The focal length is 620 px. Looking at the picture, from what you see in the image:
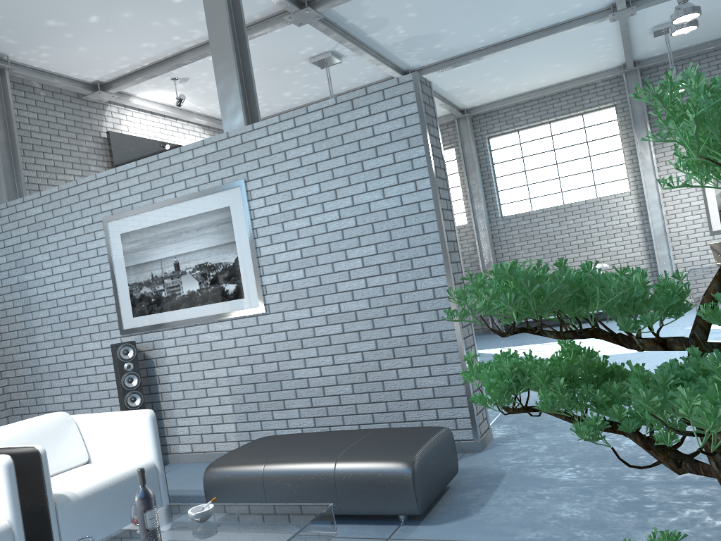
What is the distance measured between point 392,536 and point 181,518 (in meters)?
0.96

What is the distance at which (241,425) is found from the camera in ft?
15.8

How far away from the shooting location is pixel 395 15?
6.73m

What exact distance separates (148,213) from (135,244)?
297 millimetres

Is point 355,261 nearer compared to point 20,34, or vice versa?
point 355,261

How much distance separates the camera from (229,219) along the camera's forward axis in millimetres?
4753

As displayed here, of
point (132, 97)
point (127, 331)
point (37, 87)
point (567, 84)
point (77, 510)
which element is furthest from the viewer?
point (567, 84)

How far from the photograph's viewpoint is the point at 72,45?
243 inches

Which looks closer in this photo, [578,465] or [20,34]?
[578,465]

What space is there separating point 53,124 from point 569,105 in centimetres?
795

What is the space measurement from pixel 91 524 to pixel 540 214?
9.18 meters

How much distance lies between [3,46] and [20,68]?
46 cm

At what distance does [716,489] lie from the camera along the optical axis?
2821mm

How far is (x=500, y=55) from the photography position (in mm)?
8562

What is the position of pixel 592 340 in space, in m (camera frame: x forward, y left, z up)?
(8.14, -3.03, -0.91)

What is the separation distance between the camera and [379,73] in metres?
8.48

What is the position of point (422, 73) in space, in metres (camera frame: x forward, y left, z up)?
(8.54, -0.84, 2.69)

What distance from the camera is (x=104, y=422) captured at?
384cm

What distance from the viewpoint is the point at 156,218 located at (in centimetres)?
506

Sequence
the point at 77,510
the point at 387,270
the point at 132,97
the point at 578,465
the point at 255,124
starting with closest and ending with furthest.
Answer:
1. the point at 77,510
2. the point at 578,465
3. the point at 387,270
4. the point at 255,124
5. the point at 132,97

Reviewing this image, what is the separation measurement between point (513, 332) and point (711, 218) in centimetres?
1051

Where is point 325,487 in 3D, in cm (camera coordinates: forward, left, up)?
(312, 17, -109)

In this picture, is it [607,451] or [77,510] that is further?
[607,451]
